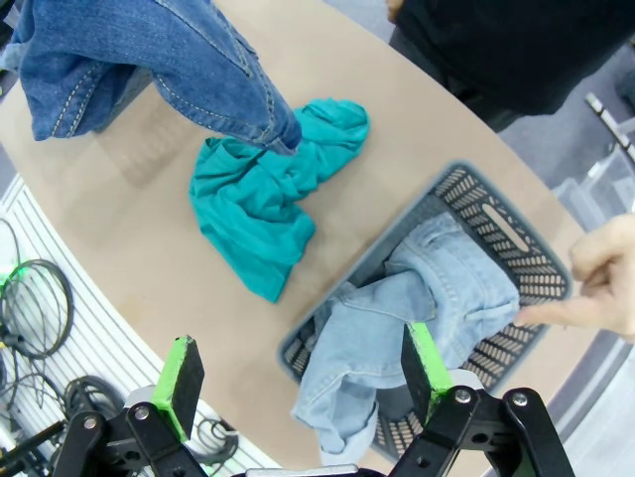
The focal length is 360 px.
point (588, 458) compared to point (22, 206), nearer - Point (22, 206).
spatial distance point (588, 458) to point (22, 206) - 211.4 cm.
camera-to-point (188, 174) distance - 50.6 cm.
depth reading for point (562, 71) - 42.9 cm.
dist point (193, 214) to point (314, 182) - 18.2 cm.
point (314, 182) camera depth - 46.4 cm.
shallower of point (62, 285) and point (193, 214) - Point (193, 214).
spatial distance point (188, 174) to point (62, 285) - 42.8 cm.
